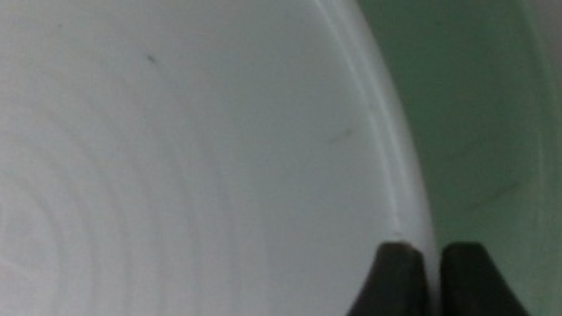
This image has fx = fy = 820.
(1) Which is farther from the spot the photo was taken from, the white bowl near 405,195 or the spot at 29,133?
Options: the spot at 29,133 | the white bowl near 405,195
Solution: the white bowl near 405,195
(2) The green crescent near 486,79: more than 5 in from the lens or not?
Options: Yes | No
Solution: Yes
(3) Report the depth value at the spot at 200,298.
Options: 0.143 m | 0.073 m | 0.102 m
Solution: 0.143 m
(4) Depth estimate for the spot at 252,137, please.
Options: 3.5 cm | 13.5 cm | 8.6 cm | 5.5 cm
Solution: 13.5 cm
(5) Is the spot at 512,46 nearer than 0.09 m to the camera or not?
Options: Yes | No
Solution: No
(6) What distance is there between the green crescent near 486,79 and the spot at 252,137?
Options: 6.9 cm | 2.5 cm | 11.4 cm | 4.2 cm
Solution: 6.9 cm
